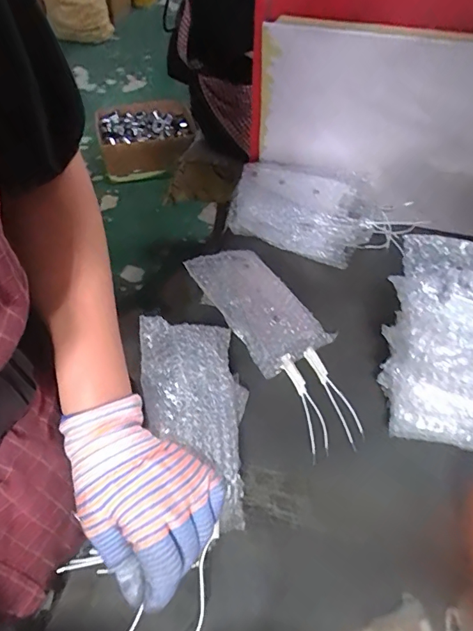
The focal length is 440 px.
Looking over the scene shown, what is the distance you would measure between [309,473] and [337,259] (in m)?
0.292

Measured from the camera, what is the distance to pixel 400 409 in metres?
0.402

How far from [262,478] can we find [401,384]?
0.152 meters

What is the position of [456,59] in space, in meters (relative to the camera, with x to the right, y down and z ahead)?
(0.246, -0.286, 0.493)

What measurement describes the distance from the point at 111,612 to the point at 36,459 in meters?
0.149

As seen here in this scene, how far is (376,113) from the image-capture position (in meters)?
0.597

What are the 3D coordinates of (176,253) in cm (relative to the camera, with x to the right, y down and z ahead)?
(-25.2, -26.0, 185.1)

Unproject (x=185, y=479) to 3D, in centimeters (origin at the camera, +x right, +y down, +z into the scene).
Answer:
(-3.6, 11.5, 31.3)

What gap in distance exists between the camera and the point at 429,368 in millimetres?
323

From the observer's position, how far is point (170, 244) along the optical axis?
1869mm

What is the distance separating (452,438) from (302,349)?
15.9 centimetres

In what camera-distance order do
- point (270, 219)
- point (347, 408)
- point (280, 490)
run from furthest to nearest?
1. point (270, 219)
2. point (347, 408)
3. point (280, 490)

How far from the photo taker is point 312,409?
1.466 ft

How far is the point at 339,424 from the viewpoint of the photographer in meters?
0.447

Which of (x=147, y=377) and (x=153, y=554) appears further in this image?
(x=147, y=377)

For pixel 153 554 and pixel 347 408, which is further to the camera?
pixel 347 408

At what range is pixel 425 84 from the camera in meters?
0.537

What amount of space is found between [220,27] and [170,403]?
91.6 centimetres

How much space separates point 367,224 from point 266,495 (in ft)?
1.117

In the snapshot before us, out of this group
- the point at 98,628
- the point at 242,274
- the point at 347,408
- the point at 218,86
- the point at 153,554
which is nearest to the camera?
the point at 153,554

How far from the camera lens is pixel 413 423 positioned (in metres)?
0.401

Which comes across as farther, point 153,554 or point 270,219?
point 270,219

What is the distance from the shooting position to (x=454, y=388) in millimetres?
344
